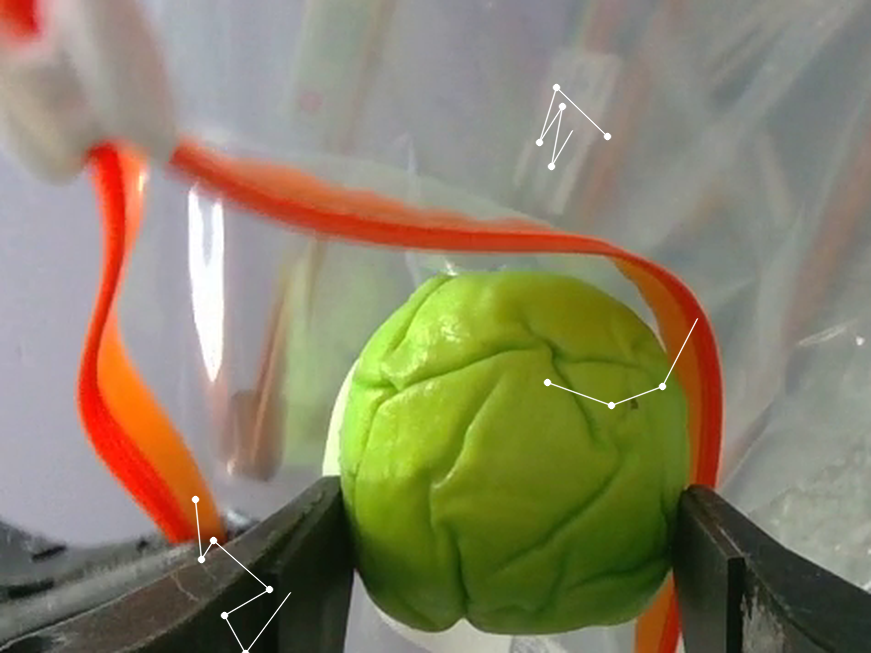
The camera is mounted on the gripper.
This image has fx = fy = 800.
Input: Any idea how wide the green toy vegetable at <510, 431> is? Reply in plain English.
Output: A gripper closing on the green toy vegetable at <510, 431> needs an opening of about 5.9 centimeters.
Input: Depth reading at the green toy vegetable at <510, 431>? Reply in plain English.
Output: The picture puts the green toy vegetable at <510, 431> at a depth of 12.2 centimeters.
